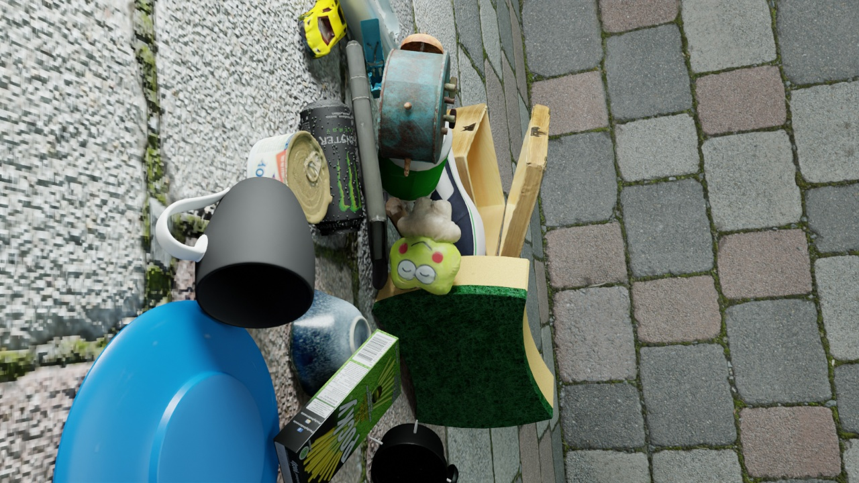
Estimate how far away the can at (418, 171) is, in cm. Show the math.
Endpoints: (381, 177), (451, 149)
Real span ≈ 9.7 cm
Apparent span = √((451 − 381)² + (177 − 149)²) = 75 px
Focal length ≈ 620 px
Distance from the camera = focal length × real span / apparent span = 620 × 9.7 / 75 = 80.2 cm
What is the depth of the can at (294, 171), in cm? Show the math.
Endpoints: (310, 133), (310, 223)
Real span ≈ 8.4 cm
Apparent span = 223 − 133 = 90 px
Distance from the camera = focal length × real span / apparent span = 620 × 8.4 / 90 = 57.9 cm
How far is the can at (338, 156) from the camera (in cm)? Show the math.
Endpoints: (322, 99), (344, 230)
Real span ≈ 13.8 cm
Apparent span = √((344 − 322)² + (230 − 99)²) = 133 px
Distance from the camera = focal length × real span / apparent span = 620 × 13.8 / 133 = 64.3 cm
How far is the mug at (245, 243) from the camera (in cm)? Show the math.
Endpoints: (157, 239), (313, 239)
Real span ≈ 11.7 cm
Apparent span = 313 − 157 = 156 px
Distance from the camera = focal length × real span / apparent span = 620 × 11.7 / 156 = 46.5 cm
